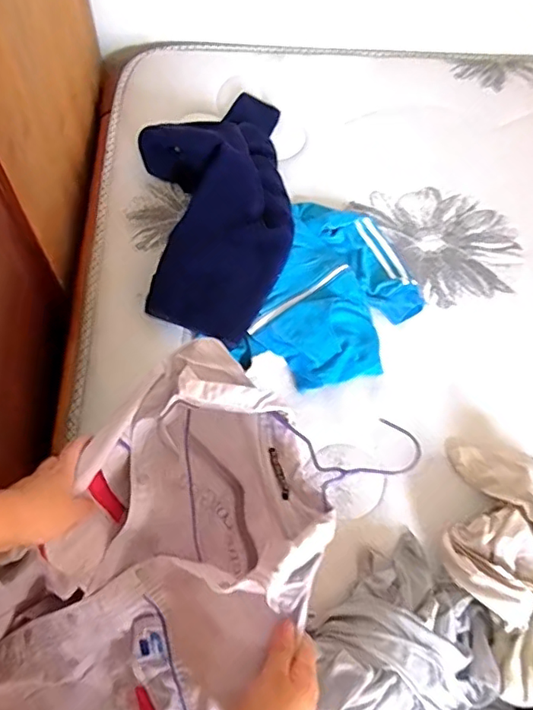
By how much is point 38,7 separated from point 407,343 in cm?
74.8

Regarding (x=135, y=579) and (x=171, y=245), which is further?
(x=171, y=245)

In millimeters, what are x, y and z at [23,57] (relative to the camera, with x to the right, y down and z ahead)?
(-318, -389, 690)

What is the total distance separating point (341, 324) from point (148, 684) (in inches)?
21.26

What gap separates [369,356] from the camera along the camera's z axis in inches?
35.21

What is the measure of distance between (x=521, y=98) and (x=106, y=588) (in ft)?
3.752

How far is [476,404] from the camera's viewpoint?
36.15 inches

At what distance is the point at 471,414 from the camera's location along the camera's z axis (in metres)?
0.901

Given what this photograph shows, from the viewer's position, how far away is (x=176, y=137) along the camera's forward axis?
963 millimetres

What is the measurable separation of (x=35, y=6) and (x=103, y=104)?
1.127 feet

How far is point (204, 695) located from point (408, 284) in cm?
66.1

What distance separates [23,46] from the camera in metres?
0.687

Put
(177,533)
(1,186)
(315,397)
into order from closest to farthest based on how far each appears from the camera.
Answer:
1. (177,533)
2. (1,186)
3. (315,397)

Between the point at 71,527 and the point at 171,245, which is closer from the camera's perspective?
the point at 71,527

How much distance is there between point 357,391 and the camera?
90.6cm

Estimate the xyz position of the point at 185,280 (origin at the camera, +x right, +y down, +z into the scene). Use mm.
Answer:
(-129, -119, 892)

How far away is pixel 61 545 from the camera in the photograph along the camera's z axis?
55.1 centimetres

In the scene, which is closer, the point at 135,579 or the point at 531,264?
the point at 135,579

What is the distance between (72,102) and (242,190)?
0.333 metres

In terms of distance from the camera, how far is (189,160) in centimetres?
97.1

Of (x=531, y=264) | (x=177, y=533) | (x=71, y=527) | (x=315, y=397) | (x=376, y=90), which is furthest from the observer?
(x=376, y=90)

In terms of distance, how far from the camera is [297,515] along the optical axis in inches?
24.04

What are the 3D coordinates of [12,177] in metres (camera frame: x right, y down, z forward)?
(-0.345, -0.241, 0.731)
